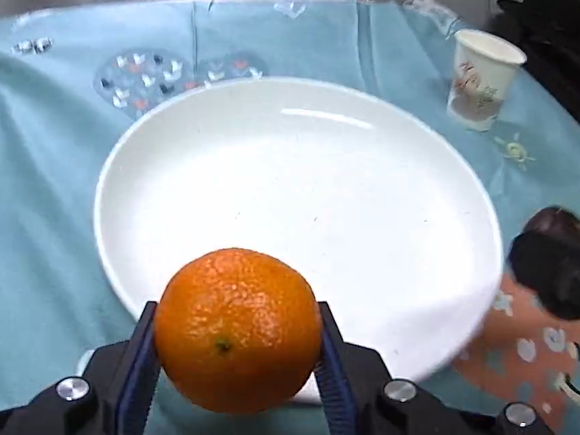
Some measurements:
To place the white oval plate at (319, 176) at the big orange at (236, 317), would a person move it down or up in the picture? down
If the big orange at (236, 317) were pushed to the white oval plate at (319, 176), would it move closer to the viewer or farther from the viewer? farther
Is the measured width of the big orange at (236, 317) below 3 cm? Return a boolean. false
